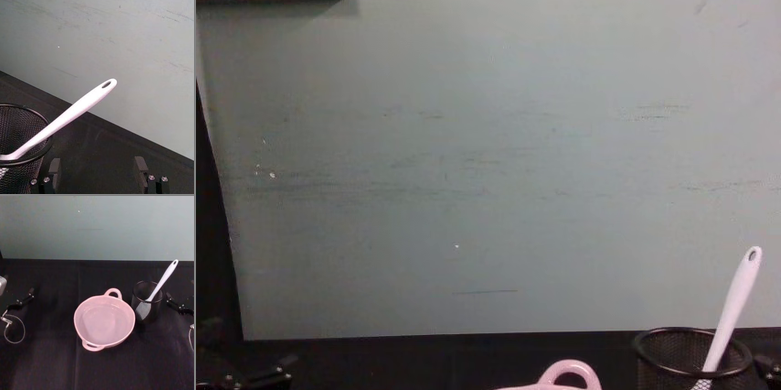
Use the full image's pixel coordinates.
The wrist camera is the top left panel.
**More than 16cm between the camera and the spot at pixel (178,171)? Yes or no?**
Yes

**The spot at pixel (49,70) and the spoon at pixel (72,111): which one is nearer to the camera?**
spoon at pixel (72,111)

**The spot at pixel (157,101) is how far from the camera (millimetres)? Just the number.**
707

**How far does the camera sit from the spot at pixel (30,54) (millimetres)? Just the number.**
768

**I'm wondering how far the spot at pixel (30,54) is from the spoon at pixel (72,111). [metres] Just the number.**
0.674

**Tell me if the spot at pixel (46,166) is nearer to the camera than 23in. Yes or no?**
Yes

